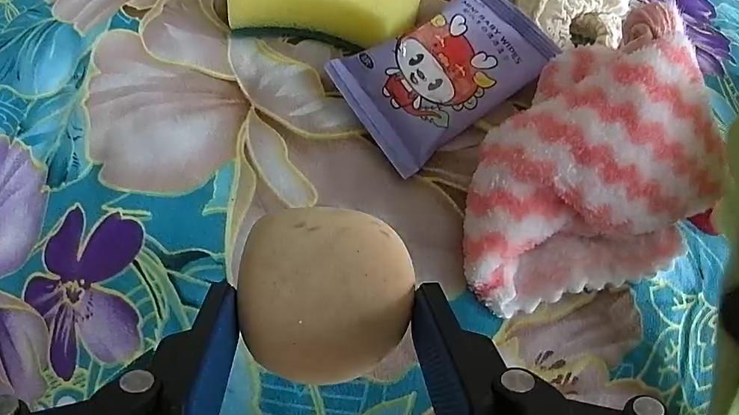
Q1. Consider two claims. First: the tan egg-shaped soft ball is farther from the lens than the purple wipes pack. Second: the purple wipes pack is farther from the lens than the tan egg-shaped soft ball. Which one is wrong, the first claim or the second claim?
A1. The first claim.

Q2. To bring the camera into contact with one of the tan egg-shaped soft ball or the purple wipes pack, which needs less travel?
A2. The tan egg-shaped soft ball.

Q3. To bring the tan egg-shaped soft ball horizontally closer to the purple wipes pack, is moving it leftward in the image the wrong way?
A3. Yes.

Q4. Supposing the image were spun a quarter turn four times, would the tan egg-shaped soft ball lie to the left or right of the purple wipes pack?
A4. Left.

